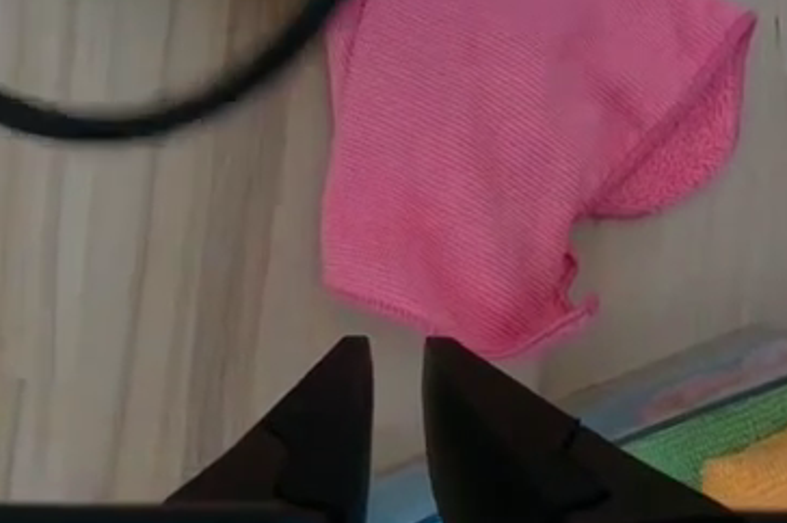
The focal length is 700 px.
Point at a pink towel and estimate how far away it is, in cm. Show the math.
Pixel: (539, 61)
Edges: (330, 59), (673, 202)
Apparent size = sqrt((673 - 330)^2 + (202 - 59)^2) = 372 px
Real size: about 14.5 cm
Depth = focal length * real size / apparent size = 700 * 14.5 / 372 = 27.3 cm
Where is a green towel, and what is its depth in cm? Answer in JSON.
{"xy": [716, 433], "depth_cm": 19.7}
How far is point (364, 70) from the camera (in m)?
0.250
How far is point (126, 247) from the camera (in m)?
0.278
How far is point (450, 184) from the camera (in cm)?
24.2
